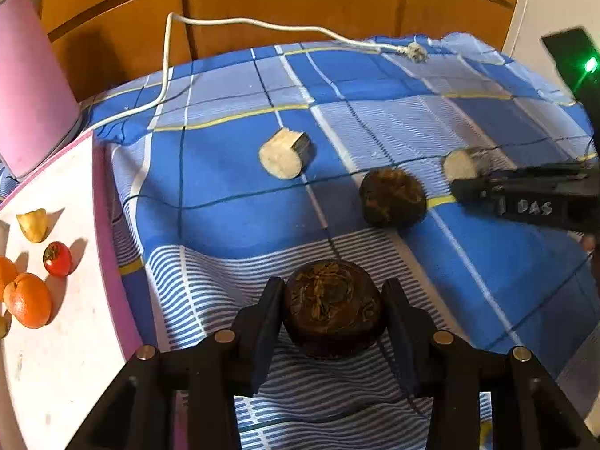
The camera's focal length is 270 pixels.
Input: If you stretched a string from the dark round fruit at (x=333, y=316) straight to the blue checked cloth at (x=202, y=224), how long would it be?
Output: approx. 116 millimeters
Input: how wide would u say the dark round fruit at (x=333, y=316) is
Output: approx. 39 millimeters
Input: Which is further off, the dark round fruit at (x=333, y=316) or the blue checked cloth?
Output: the blue checked cloth
